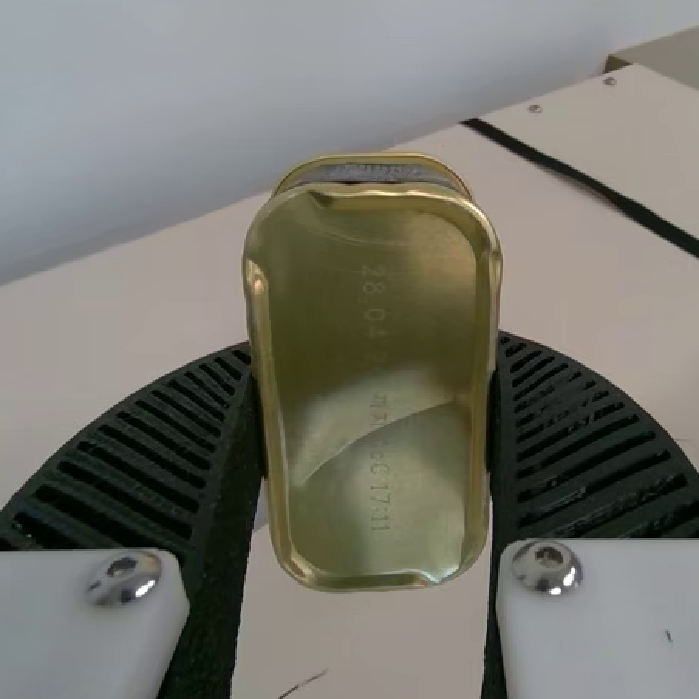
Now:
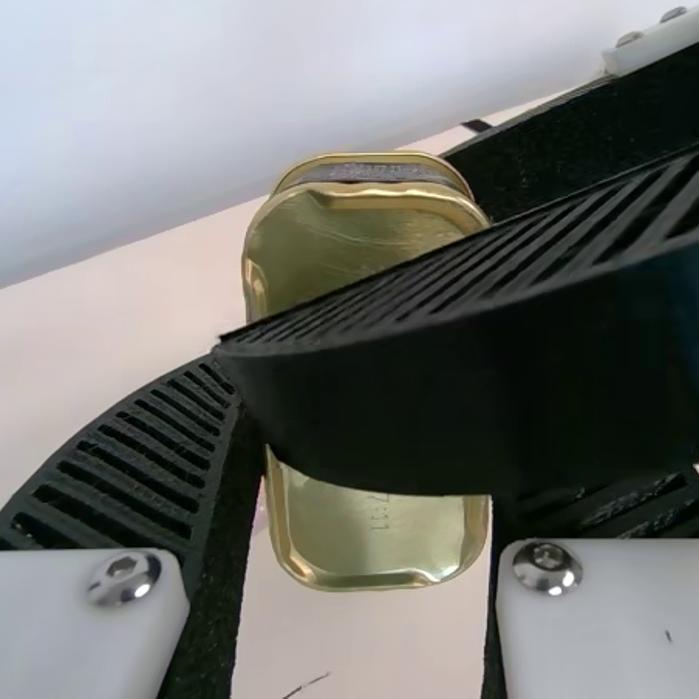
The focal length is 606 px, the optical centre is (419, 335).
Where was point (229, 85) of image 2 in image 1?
[229, 83]
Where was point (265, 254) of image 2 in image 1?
moved
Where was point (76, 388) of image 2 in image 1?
[75, 387]
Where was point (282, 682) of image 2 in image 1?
[280, 681]
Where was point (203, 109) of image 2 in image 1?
[202, 107]
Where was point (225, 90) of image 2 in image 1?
[224, 88]
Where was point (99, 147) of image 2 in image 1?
[98, 145]
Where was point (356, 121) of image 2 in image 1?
[356, 119]
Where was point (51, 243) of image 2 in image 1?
[51, 241]
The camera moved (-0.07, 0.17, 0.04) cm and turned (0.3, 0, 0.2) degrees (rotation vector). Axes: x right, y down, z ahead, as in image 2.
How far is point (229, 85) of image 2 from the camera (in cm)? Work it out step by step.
Match in image 1: (229, 83)
Lens distortion: small
Corrected for the turn = (229, 83) rotated by (-0.3, 0, -0.2) degrees = (229, 87)
Parallax in y = 87 - 85 = 2 px, too small to triangulate
Estimated depth ≈ 46.7 cm
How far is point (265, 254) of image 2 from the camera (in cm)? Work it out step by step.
Match in image 1: it moved, so can't triangulate
Estimated depth ≈ 10.9 cm
